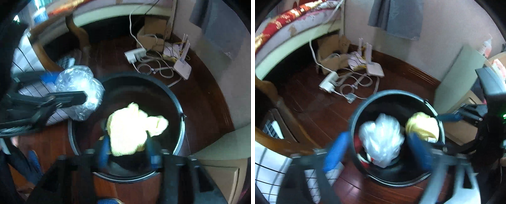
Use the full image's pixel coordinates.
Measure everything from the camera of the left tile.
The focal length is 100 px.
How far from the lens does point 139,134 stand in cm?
10.9

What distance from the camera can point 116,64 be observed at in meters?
0.575

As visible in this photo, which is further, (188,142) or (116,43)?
(116,43)

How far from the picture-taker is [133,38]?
70.1 centimetres

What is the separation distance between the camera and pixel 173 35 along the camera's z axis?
0.614 m

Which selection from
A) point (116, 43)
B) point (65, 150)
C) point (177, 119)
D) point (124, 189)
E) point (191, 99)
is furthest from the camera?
point (116, 43)

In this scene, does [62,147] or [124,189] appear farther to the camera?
[62,147]

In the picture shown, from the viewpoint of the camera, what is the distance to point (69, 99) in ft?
0.292

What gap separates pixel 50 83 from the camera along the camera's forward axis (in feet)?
0.637

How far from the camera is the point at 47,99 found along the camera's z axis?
0.226 ft

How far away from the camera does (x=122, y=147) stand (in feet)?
0.348

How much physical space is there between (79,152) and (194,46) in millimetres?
853

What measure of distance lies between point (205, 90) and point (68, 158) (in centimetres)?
68.7

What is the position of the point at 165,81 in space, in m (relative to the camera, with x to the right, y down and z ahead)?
(0.213, -0.147, 0.487)

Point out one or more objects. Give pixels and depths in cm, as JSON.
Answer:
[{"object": "crumpled yellow wad", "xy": [131, 128], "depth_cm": 10.8}, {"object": "wooden chair leg", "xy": [81, 37], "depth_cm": 47.3}]

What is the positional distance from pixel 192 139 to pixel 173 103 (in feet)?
1.047

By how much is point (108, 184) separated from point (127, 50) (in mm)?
832

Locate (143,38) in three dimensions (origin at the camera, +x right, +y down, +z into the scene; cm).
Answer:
(12.1, -48.4, 52.6)
